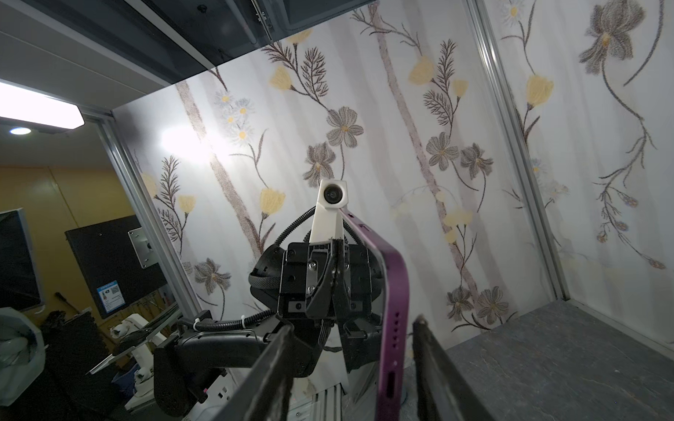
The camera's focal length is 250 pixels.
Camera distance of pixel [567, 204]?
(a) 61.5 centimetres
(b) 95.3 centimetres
(a)
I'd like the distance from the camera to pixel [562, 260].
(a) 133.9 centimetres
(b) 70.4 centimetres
(b)
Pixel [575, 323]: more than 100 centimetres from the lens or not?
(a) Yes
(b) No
(b)
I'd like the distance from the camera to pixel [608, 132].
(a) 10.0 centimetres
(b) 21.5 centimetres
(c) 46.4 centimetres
(c)
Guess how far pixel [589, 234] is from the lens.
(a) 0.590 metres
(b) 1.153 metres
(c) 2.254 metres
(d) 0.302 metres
(a)
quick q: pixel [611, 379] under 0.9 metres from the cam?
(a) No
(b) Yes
(b)
